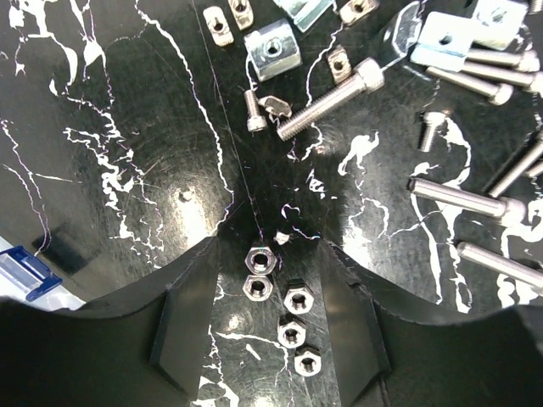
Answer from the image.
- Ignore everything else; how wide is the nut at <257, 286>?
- 1.4 centimetres
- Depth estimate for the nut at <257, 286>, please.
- 16.4 centimetres
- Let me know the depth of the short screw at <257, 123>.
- 14.2 centimetres
